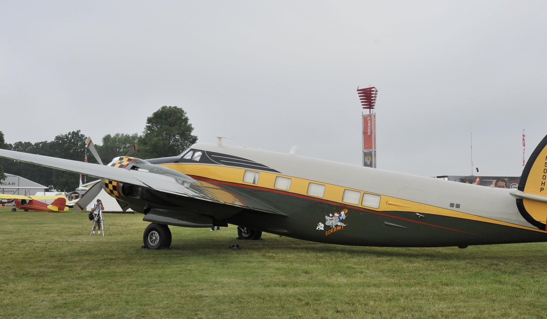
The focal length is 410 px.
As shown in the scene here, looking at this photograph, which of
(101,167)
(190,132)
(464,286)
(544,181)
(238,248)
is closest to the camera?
(464,286)

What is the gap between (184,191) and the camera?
40.7 feet

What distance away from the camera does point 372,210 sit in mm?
11686

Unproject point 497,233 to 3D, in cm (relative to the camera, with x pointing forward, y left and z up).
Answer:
(1046, -574, -191)

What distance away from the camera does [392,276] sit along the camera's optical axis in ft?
29.6

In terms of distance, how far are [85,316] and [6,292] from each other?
102 inches

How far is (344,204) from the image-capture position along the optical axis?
12.0m

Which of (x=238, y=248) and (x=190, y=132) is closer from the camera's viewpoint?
(x=238, y=248)

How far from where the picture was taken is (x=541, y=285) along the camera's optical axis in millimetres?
8148

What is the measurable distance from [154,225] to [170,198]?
163cm

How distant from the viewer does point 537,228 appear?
1010cm

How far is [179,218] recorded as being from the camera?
13443 mm

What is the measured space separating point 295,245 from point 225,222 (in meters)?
2.92

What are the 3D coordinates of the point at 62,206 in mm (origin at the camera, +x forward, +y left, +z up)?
(41114, 20579, -4633)

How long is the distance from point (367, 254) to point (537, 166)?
515 cm

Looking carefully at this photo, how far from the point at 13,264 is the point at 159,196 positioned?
4.12m

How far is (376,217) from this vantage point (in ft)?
38.1

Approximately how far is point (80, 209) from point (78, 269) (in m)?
4.22

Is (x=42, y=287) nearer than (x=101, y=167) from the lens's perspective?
Yes

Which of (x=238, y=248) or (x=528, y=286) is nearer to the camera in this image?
(x=528, y=286)

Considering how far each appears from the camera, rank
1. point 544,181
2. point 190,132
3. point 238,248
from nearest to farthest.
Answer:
point 544,181 < point 238,248 < point 190,132

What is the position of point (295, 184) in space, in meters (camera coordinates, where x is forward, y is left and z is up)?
(12.74, -0.67, -0.77)

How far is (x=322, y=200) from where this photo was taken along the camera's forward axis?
485 inches
